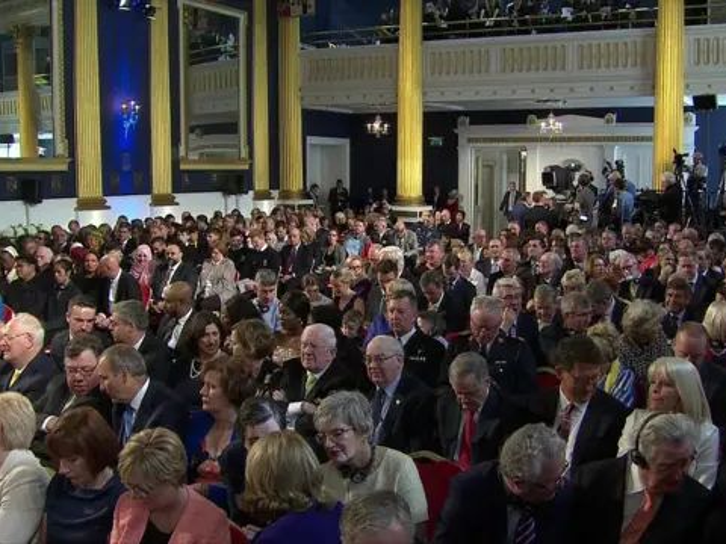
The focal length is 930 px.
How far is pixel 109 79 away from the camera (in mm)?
16569

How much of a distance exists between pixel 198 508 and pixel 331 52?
58.0 feet

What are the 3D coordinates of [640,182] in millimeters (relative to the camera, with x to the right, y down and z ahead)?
(6211, -2014, 20573)

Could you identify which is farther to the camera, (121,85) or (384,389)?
(121,85)

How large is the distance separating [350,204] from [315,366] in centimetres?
1882

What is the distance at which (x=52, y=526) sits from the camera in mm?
3360

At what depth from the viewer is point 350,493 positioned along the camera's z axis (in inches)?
135

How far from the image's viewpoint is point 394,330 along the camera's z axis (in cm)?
585

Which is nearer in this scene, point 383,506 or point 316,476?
point 383,506

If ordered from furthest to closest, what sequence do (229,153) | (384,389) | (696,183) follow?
(229,153) → (696,183) → (384,389)

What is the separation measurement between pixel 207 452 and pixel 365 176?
20.1 m

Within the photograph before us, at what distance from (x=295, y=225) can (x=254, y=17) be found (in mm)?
8649

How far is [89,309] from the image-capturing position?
593 centimetres

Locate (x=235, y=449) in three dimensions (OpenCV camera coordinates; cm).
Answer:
(-51, 71, 371)

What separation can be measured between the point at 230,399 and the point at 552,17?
15.1 metres

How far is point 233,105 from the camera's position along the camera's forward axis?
1970cm

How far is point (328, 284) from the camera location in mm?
8416

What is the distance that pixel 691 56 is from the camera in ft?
52.8

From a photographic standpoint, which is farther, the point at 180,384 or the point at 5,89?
the point at 5,89

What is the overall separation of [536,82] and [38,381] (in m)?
14.0

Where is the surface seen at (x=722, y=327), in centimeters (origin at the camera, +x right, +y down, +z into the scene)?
(200, 31, 511)

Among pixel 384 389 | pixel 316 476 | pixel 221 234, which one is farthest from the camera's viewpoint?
pixel 221 234

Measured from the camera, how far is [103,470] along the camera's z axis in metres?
3.45
